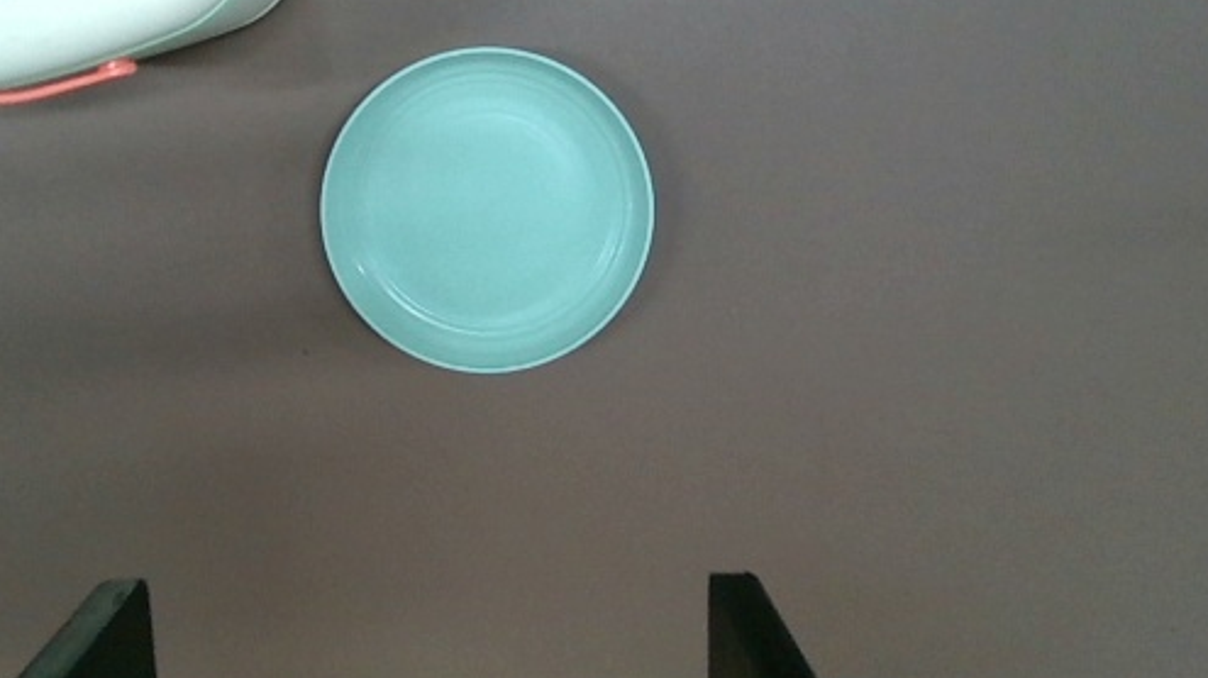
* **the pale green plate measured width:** 7.8 inches
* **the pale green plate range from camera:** 22.6 inches
